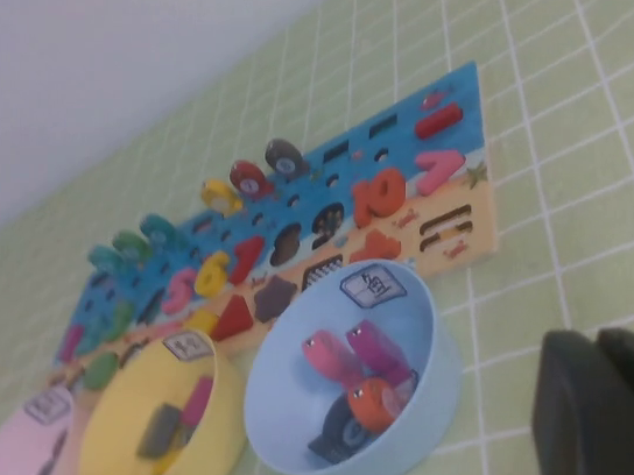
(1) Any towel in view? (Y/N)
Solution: N
